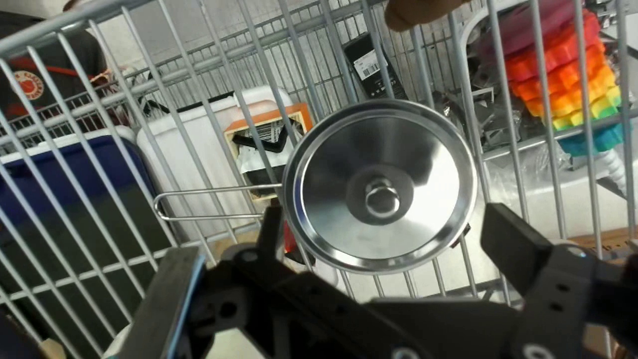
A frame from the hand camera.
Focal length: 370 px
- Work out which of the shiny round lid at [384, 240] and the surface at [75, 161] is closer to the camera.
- The shiny round lid at [384, 240]
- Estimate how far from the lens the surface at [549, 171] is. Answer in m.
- 0.671 meters
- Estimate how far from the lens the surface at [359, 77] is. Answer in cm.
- 64.8 centimeters
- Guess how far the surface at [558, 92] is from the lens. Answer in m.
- 0.543 meters
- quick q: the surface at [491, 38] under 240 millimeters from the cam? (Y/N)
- N
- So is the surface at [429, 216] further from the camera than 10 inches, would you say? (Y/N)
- N
